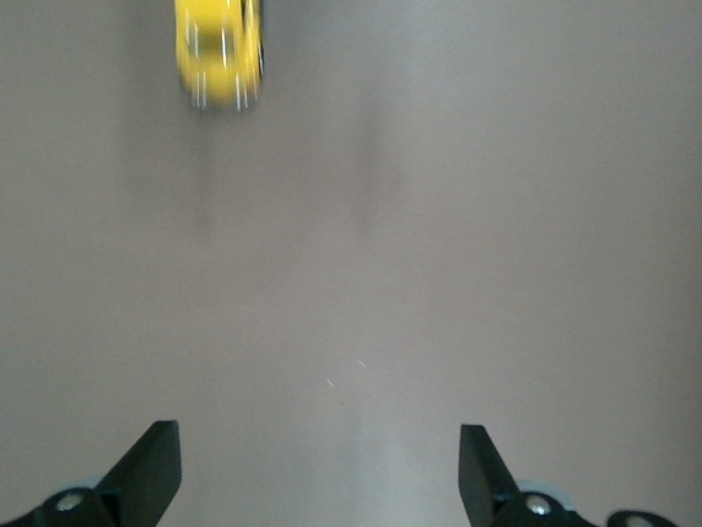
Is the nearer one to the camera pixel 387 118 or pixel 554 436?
pixel 387 118

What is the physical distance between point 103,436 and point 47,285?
0.10m

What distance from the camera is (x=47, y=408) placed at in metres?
0.29

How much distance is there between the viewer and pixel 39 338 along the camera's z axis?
0.940ft

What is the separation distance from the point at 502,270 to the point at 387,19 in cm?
16.4

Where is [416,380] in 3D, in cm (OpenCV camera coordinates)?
(4.1, 7.3, 29.8)

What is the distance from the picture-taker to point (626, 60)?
27.9 centimetres

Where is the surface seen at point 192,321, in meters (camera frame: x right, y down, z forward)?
(-0.097, 0.035, 0.289)

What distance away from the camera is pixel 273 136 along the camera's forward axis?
278mm

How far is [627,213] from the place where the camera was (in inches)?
11.41

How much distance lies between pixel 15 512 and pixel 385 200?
300mm

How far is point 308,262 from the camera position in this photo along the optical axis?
0.943 feet

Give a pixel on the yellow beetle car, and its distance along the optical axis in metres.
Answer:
[217,36], 0.240 metres

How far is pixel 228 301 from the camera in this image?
0.947 ft

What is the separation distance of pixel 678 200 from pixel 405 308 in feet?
0.60

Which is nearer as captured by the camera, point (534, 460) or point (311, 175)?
point (311, 175)

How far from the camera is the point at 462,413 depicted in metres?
0.30

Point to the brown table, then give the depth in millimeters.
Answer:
(512, 210), 288 millimeters
